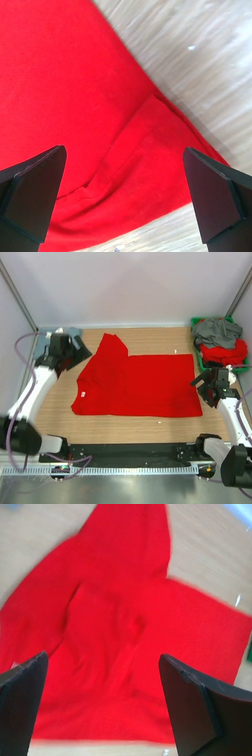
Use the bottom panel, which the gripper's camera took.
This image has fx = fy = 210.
After a 9 centimeters push forward along its pointing axis, is the end effector still shy of the red t-shirt at (x=114, y=635)? Write 1 for yes and 0 for no.
=> 1
Would you say the red t-shirt at (x=114, y=635) is left or right of the gripper?
=> That's right.
